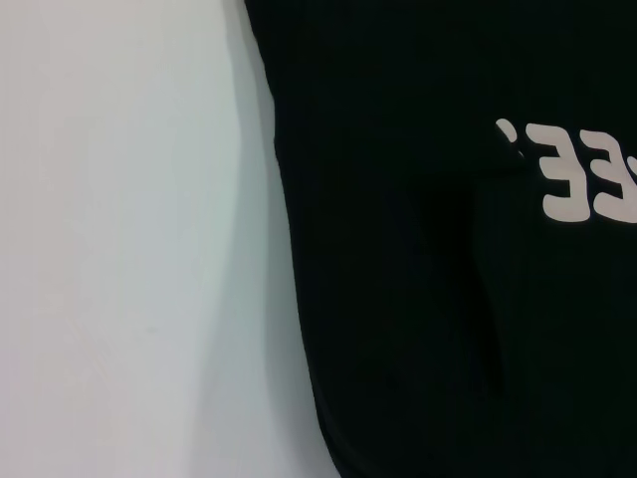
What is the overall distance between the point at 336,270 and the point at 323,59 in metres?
0.094

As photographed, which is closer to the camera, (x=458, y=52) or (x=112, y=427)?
(x=112, y=427)

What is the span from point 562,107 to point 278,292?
0.670ft

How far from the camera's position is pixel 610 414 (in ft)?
0.868

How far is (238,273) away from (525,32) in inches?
8.86

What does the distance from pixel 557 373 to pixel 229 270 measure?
0.148 metres

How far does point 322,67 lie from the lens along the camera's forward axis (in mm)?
256

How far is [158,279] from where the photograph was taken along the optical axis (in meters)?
0.201

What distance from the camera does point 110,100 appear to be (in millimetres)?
213

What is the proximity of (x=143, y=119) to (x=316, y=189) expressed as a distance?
0.223ft

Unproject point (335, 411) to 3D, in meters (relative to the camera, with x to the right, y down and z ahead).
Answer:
(0.008, 0.057, 0.205)

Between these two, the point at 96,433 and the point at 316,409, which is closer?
the point at 96,433

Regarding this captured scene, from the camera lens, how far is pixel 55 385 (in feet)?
0.580

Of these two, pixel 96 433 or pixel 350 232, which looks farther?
pixel 350 232

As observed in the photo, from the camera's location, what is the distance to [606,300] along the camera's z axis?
293 mm

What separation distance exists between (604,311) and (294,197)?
165 millimetres

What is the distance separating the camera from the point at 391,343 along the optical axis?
0.732 feet

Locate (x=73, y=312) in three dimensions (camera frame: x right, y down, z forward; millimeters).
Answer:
(-72, 21, 185)

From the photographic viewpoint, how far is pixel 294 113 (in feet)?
0.796

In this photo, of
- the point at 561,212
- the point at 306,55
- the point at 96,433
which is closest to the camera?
the point at 96,433

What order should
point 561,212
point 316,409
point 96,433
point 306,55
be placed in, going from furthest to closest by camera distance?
point 561,212, point 306,55, point 316,409, point 96,433

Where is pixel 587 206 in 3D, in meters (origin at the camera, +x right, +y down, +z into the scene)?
(0.140, -0.018, 0.310)

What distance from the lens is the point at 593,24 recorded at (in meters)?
0.369
